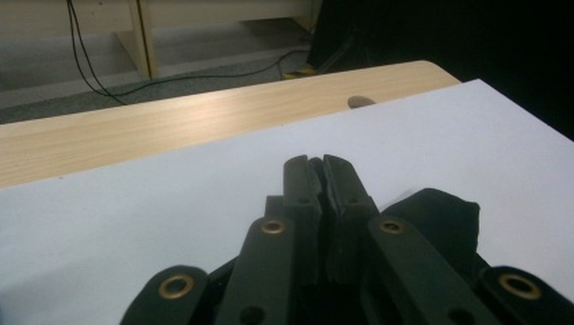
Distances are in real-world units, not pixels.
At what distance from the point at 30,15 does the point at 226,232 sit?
4.061 feet

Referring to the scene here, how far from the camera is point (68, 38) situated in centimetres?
148.2

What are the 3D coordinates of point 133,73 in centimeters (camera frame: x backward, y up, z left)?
(-140.0, 42.5, 74.0)

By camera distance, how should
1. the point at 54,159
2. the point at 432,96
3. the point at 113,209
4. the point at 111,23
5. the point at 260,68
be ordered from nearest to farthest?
the point at 113,209 → the point at 54,159 → the point at 432,96 → the point at 111,23 → the point at 260,68

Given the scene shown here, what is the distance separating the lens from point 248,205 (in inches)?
9.70

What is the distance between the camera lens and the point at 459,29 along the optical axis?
3.577 feet

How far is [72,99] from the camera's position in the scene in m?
1.209

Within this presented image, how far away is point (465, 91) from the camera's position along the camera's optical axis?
18.30 inches

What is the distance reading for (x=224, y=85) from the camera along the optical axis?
148.3 cm

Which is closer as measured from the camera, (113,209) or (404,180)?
(113,209)

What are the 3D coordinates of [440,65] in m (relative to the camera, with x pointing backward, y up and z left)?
(-1.192, 0.395, -0.624)

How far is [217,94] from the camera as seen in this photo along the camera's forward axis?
0.371 metres

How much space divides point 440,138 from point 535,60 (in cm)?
85.1

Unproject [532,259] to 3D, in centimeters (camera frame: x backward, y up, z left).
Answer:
(-26.7, -8.9, -22.5)

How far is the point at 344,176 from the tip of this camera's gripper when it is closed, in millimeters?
20

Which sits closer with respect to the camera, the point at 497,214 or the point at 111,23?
the point at 497,214

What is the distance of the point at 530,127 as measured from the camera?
42.6 cm

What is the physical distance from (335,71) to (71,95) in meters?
1.193

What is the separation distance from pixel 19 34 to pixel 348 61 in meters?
1.299

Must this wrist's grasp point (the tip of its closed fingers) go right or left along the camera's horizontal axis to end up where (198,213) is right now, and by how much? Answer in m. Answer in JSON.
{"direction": "left", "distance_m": 0.080}

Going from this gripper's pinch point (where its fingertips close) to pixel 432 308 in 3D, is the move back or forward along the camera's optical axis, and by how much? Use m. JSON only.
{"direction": "back", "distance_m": 0.065}

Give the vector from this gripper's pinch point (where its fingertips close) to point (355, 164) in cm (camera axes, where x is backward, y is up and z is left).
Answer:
(-19.1, 0.5, -6.0)

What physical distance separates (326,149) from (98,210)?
211 millimetres

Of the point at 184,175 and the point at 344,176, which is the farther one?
the point at 184,175

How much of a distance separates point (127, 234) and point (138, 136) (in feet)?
0.410

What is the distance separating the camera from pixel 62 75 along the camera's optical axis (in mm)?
1296

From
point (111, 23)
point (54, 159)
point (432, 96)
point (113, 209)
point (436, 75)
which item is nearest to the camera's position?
point (113, 209)
